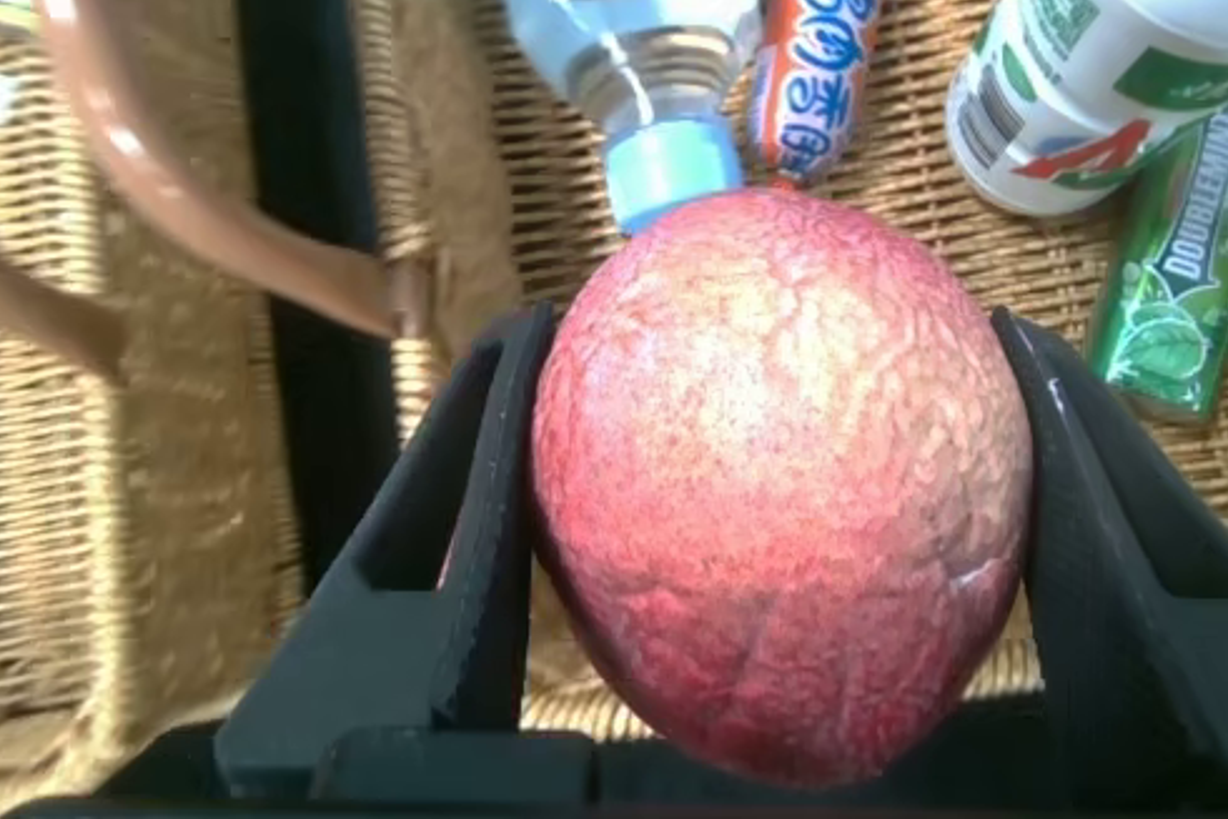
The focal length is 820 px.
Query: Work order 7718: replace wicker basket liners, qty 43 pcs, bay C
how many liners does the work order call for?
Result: It calls for 43 pcs.
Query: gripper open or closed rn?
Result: closed around an object
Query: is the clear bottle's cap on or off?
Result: on
Query: 10 cm wide hole, the red mottled fruit at (x=773, y=482) pass or not
Write 1 for yes and 0 for no.
Result: 1
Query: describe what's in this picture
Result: A dark gripper holds a reddish, wrinkled fruit over woven wicker, with a blue-capped clear bottle, an orange and blue wrapped item, a white and green container and a green Doublemint pack nearby.
